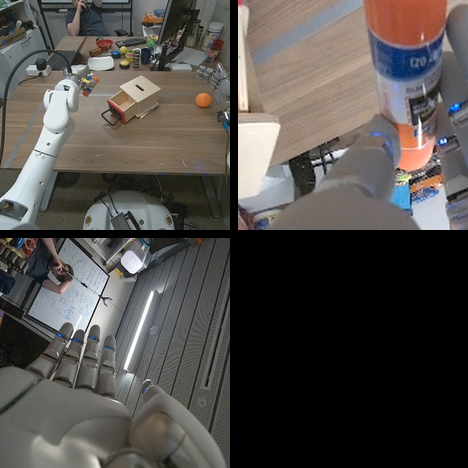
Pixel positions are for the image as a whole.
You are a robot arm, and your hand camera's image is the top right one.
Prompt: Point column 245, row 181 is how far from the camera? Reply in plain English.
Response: Point column 245, row 181 is at a depth of 34.3 centimetres.

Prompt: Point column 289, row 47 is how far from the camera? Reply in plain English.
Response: Point column 289, row 47 is at a depth of 40.4 centimetres.

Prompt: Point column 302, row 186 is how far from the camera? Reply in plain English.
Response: Point column 302, row 186 is at a depth of 74.4 centimetres.

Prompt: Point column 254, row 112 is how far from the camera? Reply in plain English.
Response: Point column 254, row 112 is at a depth of 27.9 centimetres.

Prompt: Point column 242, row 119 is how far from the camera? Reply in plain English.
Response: Point column 242, row 119 is at a depth of 26.2 centimetres.

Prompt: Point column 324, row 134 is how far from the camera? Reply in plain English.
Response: Point column 324, row 134 is at a depth of 63.4 centimetres.

